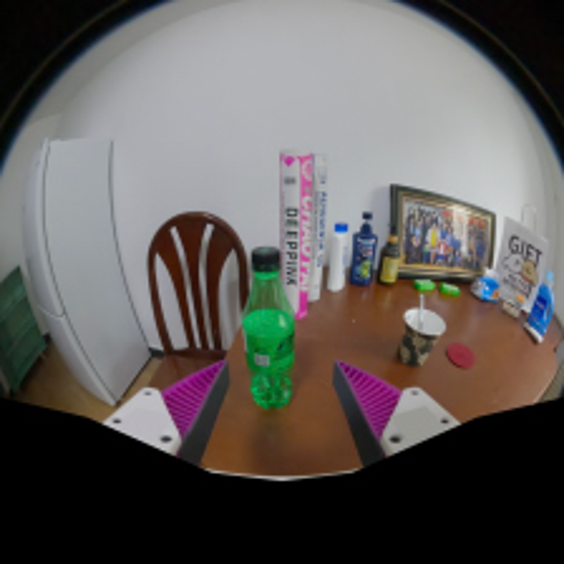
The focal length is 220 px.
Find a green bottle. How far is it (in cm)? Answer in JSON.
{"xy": [268, 321], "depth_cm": 24.0}
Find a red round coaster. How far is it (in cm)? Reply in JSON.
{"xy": [456, 353], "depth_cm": 37.1}
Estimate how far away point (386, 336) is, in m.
0.470
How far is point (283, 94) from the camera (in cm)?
61.4
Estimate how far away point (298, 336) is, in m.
0.486
